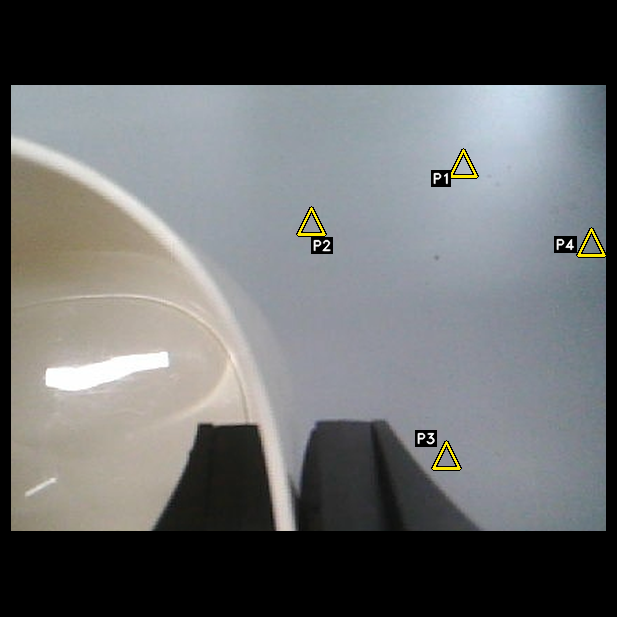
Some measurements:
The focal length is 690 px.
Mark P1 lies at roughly 1.51 m from the camera.
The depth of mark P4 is 1.34 m.
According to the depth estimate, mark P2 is 1.47 m from the camera.
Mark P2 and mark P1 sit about 0.36 m from each other.
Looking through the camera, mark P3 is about 1.13 m away.
